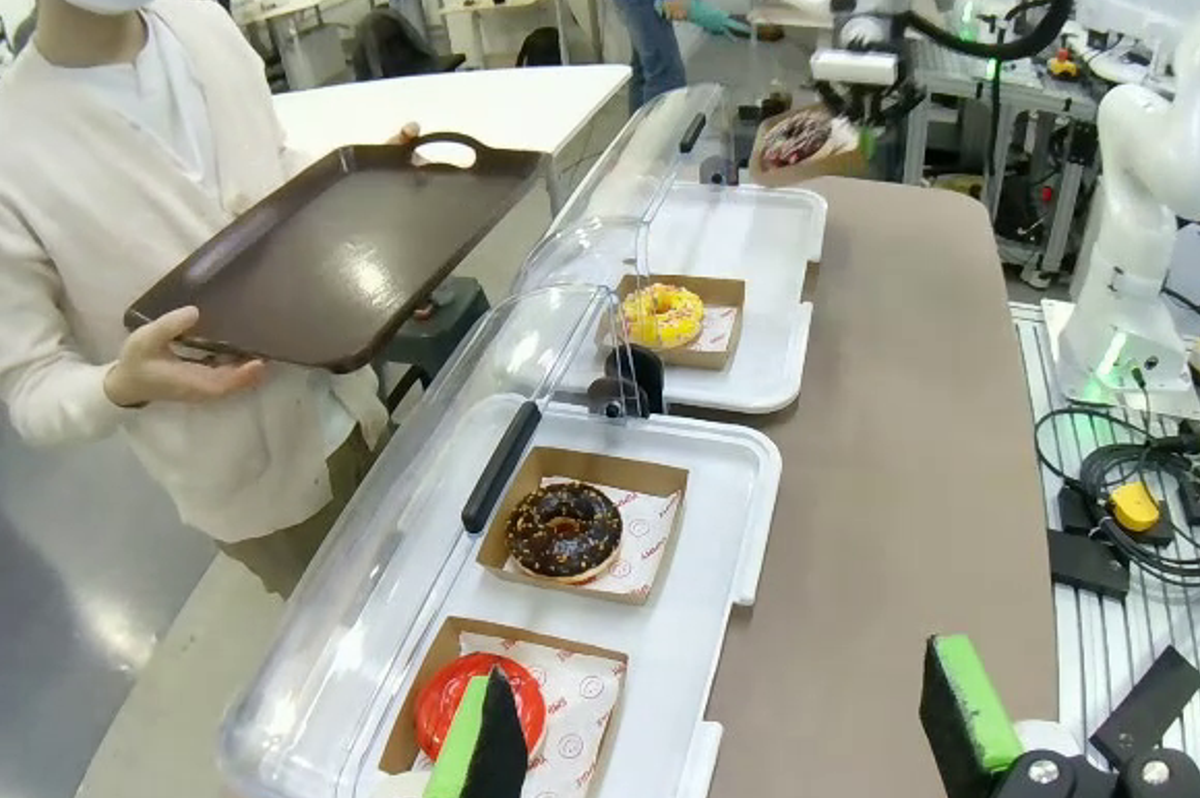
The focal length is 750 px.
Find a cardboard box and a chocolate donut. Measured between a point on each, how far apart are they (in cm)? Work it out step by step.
Cardboard box: at (638, 476), depth ≈ 63.7 cm
Chocolate donut: at (563, 532), depth ≈ 58.7 cm
Difference in the image plane ≈ 7.2 cm
Depth difference = 63.7 - 58.7 = 5.0 cm
Straight-line distance = √(difference in the image plane² + depth difference²) = √(7.2² + 5.0²) = 8.8 cm
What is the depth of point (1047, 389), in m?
0.929
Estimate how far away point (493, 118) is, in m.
1.367
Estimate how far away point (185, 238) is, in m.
0.545
